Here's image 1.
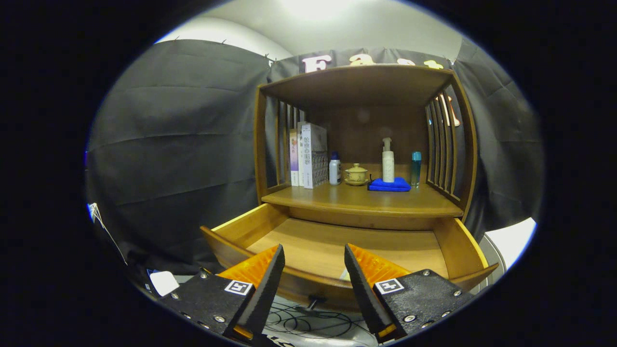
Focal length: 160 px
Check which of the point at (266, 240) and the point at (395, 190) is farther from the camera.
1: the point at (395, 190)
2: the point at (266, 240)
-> 1
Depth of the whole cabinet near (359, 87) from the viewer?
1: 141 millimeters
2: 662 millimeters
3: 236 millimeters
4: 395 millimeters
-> 4
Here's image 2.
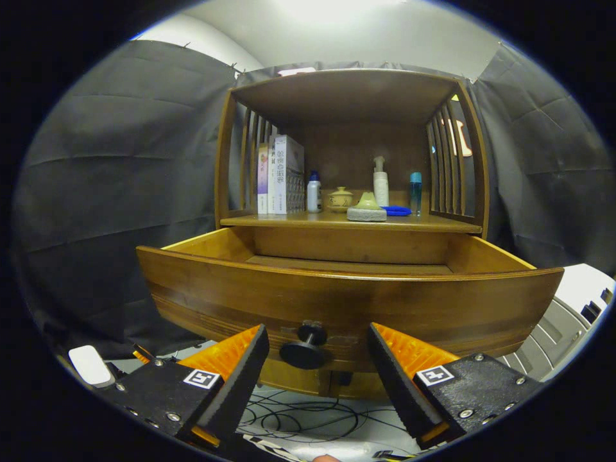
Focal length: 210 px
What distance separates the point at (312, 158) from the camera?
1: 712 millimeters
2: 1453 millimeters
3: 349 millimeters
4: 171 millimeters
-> 1
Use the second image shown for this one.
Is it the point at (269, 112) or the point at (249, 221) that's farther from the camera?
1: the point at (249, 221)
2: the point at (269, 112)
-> 2
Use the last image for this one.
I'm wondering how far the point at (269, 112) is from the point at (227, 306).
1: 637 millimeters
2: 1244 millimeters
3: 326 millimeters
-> 1
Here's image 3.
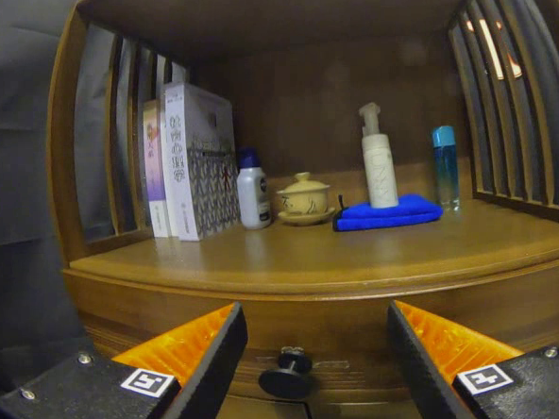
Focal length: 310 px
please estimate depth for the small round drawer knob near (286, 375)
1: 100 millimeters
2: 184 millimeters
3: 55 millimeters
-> 2
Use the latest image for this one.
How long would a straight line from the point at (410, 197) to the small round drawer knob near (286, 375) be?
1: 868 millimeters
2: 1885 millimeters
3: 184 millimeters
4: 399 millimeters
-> 4
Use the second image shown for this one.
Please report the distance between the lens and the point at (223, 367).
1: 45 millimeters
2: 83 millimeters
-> 2
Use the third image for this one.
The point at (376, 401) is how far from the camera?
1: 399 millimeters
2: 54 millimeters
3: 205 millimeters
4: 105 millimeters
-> 3
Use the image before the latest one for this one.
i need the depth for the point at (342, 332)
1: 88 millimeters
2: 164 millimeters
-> 2
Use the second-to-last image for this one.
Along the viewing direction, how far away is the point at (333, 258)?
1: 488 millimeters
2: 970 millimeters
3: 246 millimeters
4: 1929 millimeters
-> 1
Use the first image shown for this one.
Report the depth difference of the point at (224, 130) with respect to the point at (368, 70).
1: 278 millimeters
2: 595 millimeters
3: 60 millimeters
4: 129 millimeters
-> 2
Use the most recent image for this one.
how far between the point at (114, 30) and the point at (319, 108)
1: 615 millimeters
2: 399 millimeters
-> 2
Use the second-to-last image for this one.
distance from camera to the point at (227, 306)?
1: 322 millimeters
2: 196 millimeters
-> 2
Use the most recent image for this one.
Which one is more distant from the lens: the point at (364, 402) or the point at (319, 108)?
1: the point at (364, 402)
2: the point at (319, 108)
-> 2
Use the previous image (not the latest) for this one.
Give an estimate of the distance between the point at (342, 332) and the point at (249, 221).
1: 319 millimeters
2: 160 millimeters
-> 1
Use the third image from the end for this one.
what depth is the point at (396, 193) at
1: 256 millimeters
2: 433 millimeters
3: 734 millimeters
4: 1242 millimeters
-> 2
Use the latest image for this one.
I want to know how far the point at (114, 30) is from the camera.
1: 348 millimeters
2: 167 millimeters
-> 1
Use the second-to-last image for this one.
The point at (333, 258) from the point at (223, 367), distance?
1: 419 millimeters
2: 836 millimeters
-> 1
